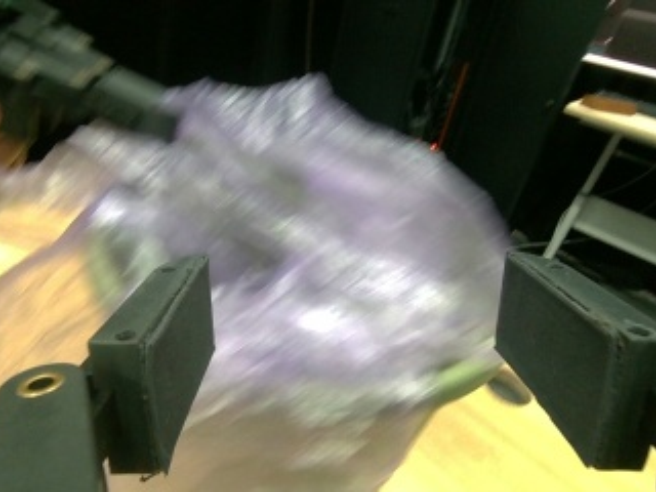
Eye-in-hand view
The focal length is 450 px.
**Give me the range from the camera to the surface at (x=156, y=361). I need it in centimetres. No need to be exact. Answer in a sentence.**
Looking through the camera, the surface at (x=156, y=361) is about 7 centimetres away.

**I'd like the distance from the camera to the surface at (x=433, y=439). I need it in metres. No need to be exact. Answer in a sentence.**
The range from the camera to the surface at (x=433, y=439) is 0.37 metres.

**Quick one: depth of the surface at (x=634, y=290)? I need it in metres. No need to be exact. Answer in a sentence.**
Seen from the camera, the surface at (x=634, y=290) lies at a depth of 1.91 metres.

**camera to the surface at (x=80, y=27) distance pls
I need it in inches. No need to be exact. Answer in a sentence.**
The range from the camera to the surface at (x=80, y=27) is 46 inches.

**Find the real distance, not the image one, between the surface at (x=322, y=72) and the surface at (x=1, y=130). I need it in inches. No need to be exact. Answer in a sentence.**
The straight-line distance between the surface at (x=322, y=72) and the surface at (x=1, y=130) is 62 inches.

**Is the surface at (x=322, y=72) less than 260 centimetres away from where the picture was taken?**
Yes.

